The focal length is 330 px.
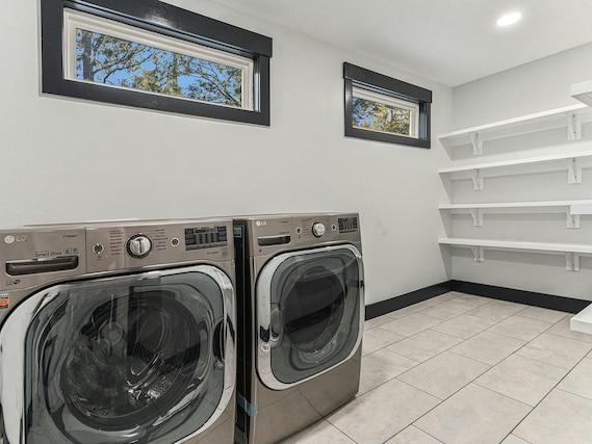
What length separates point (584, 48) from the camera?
3021 mm

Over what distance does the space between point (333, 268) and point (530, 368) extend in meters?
1.51

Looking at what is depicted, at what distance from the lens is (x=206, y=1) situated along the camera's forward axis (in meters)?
2.05

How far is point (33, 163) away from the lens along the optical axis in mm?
1532

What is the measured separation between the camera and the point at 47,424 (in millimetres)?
933

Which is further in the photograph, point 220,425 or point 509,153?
point 509,153

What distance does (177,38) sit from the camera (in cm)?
203

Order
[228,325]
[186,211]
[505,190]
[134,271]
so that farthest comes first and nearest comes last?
[505,190] → [186,211] → [228,325] → [134,271]

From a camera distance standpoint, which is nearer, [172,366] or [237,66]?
[172,366]

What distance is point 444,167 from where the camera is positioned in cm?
382

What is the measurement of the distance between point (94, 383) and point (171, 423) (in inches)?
12.1

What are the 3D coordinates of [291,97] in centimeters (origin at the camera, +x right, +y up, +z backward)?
(-3, 93, -249)

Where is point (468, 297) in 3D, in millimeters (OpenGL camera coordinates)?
(1892, -835, -3745)

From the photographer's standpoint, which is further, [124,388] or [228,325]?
[228,325]

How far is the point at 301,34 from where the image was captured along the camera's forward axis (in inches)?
100.0

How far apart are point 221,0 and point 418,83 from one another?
224cm

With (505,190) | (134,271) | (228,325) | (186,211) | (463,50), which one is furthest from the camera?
(505,190)

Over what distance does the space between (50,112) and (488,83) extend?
3.95m

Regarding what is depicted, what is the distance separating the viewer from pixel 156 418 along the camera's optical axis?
1.12 metres

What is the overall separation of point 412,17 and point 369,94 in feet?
2.73

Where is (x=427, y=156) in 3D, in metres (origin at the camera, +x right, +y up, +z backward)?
(1.40, 0.70, -3.62)

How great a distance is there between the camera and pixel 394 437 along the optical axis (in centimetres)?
151

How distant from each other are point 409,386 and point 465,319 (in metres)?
1.40
